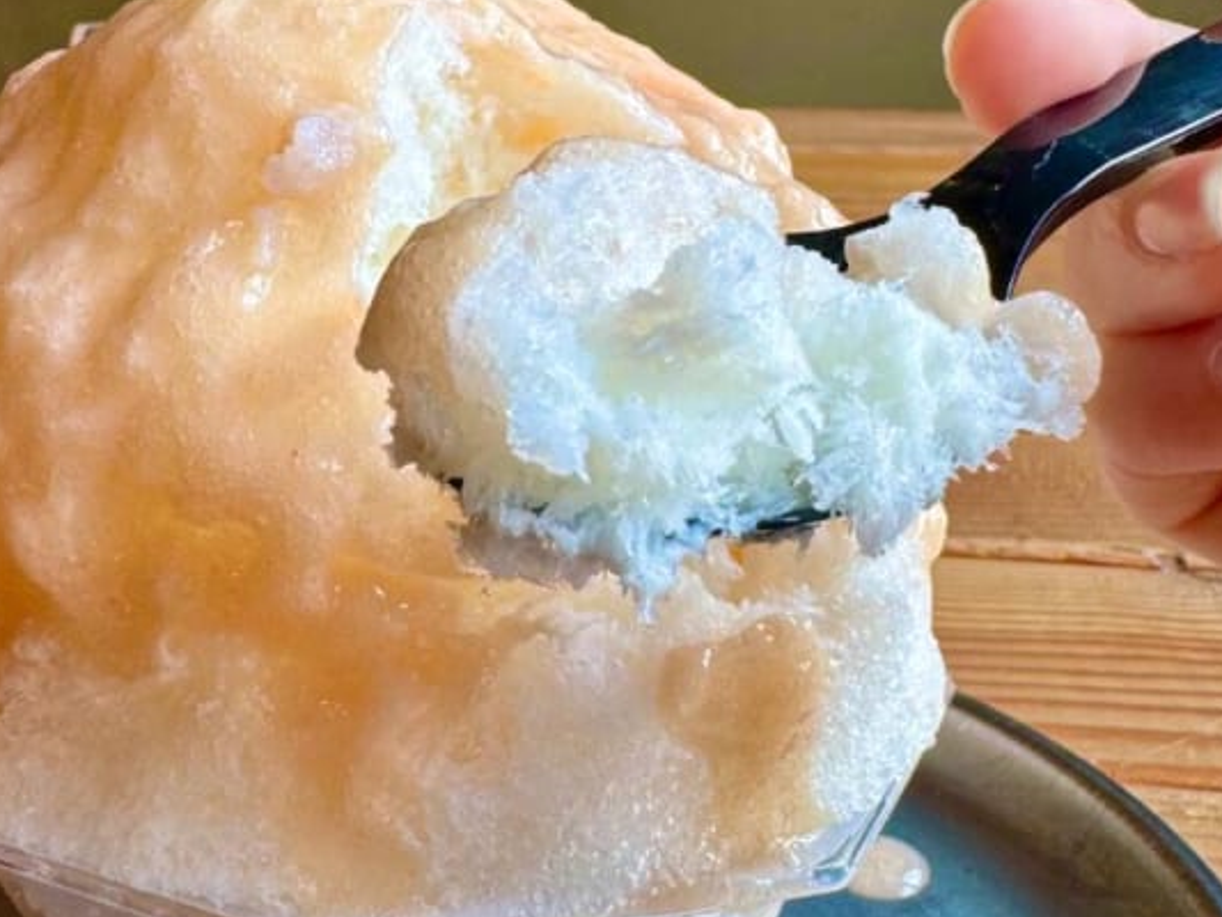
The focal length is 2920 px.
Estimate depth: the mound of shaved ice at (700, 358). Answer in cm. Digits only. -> 33.2
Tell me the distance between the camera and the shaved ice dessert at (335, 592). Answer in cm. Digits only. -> 37.2
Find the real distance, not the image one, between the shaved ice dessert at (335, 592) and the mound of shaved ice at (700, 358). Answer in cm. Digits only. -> 6.6
